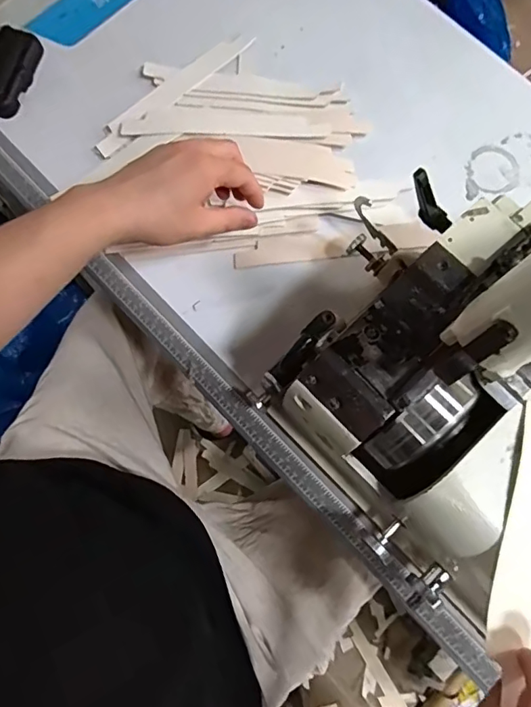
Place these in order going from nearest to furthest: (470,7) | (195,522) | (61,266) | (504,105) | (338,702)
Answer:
(61,266)
(195,522)
(504,105)
(338,702)
(470,7)

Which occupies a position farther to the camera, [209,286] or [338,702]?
[338,702]

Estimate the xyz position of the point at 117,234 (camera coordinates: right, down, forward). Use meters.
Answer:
(-0.123, -0.099, 0.416)

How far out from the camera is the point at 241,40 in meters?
0.603

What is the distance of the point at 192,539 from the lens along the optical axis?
1.653 feet

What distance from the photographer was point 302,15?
0.615 m

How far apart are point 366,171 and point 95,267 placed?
320mm

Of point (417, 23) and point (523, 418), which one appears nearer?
point (523, 418)

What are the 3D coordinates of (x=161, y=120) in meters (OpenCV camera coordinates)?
(-0.118, -0.261, 0.570)

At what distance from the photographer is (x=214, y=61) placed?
59.2cm

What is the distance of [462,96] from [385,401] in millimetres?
428

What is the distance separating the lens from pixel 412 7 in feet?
2.047

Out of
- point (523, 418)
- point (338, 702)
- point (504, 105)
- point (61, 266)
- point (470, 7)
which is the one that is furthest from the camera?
point (470, 7)

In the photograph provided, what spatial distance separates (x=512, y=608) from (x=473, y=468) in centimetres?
9.5

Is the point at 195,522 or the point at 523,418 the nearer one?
the point at 523,418

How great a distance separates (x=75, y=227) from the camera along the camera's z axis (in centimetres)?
40.0

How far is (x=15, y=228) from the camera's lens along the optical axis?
1.280ft

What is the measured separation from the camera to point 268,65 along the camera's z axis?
596 millimetres

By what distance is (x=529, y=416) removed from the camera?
360 mm

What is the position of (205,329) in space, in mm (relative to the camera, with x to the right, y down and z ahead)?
(-65, -25, 531)

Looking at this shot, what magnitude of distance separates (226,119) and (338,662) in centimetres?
110.2

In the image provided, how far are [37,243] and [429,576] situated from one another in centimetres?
42.3

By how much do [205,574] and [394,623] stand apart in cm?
80.7
